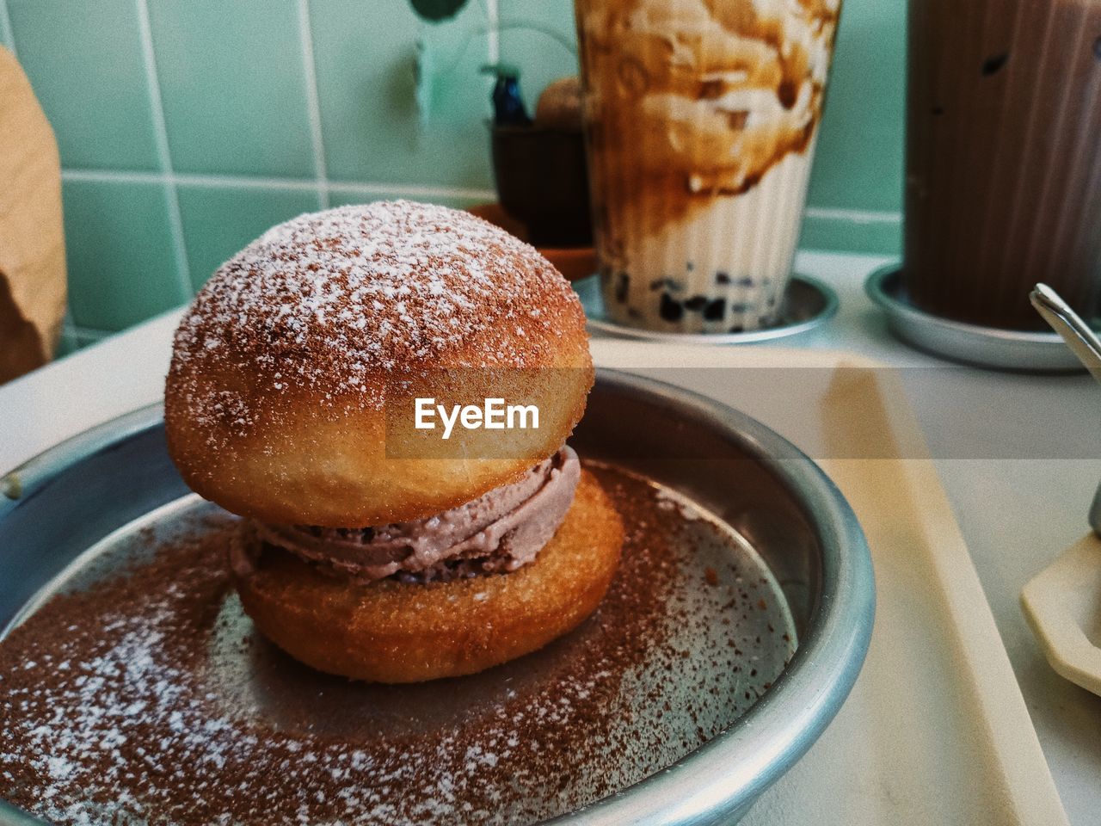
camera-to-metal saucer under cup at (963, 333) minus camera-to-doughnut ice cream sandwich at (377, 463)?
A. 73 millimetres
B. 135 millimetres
B
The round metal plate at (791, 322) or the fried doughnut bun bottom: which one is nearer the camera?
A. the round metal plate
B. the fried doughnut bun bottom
B
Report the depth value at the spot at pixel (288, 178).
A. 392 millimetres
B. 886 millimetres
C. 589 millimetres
C
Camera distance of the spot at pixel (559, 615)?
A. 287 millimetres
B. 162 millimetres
A
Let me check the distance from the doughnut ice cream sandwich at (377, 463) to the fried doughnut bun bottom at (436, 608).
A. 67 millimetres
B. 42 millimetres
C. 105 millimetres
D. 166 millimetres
B
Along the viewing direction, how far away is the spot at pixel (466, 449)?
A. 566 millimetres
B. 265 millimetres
B
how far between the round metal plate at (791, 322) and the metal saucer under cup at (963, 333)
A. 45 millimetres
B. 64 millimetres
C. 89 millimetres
B
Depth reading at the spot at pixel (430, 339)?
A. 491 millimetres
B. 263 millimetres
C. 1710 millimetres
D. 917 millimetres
B
